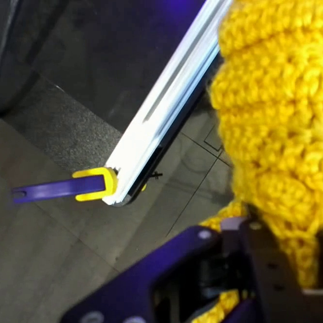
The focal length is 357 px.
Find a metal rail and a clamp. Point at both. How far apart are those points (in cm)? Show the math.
Metal rail: at (171, 104), depth ≈ 32.0 cm
Clamp: at (81, 186), depth ≈ 31.5 cm
Gap across the image ≈ 10.8 cm
Depth gap = 32.0 - 31.5 = 0.5 cm
Total distance = √(gap across the image² + depth gap²) = √(10.8² + 0.5²) = 10.8 cm
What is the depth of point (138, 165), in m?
0.337
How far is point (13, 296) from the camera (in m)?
1.593
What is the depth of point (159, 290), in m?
0.093
